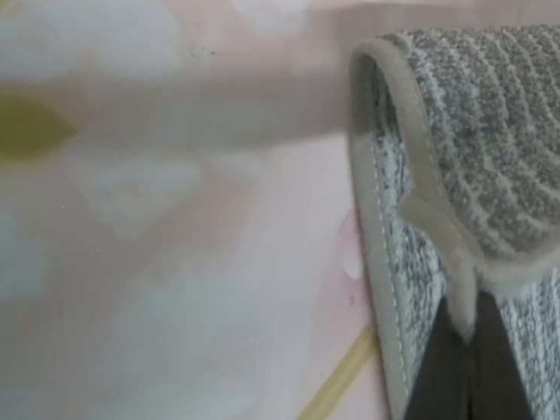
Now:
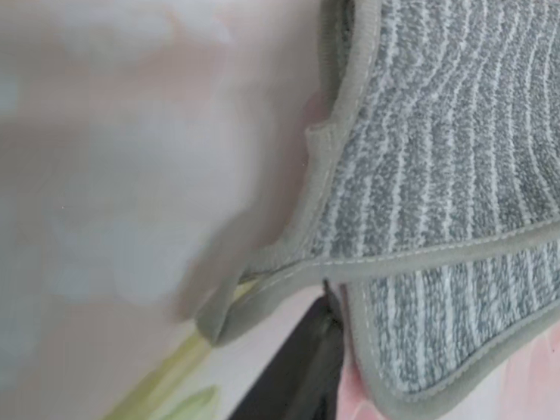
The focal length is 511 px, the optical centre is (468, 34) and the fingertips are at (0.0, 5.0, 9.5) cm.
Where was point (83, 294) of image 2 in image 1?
out of view
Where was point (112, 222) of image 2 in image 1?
[149, 390]
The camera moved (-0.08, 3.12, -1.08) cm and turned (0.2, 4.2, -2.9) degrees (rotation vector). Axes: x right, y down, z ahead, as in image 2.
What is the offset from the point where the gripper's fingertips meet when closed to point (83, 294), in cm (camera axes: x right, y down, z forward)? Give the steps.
Match in image 1: out of view, so can't triangulate
Depth ~ 11.5 cm
Right of the camera ~ -8.7 cm
Down from the camera ~ 5.5 cm
From the fingertips = (right, down, depth) - fingertips = (-8.7, 5.5, 11.5) - (0.0, 5.0, 9.5) = (-8.7, 0.5, 2.0) cm
Would closing now pinch that exact spot? no
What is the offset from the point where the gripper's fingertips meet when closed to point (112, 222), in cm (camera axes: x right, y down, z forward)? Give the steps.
Match in image 1: (149, 390)
Lens distortion: small
Corrected for the turn = (149, 390) rotated by (-0.2, -4.2, 2.9) degrees = (74, 393)
Disparity in y = 393 - 222 = 171 px
Pixels from centre = 393 - 34 = 359 px
Depth = (focal length * move down - pixels from centre * move ahead) / disparity = (511 * 3.12 - 359 * (-1.08)) / 171 = (1594.32 - (-387.72)) / 171 = 1982.04 / 171 = 11.6 cm
Right of the camera ~ -8.1 cm
Down from the camera ~ 4.0 cm
From the fingertips = (right, down, depth) - fingertips = (-8.1, 4.0, 11.6) - (0.0, 5.0, 9.5) = (-8.1, -1.0, 2.1) cm
Would closing now pinch that exact spot? no
